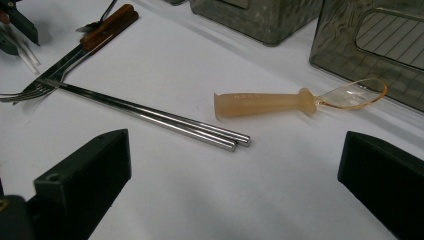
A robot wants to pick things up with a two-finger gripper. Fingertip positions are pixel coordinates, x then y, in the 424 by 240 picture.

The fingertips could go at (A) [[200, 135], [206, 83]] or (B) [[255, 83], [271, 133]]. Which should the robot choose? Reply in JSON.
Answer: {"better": "B", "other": "slips"}

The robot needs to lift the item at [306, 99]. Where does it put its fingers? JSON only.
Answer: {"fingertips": [[269, 90], [275, 122]]}

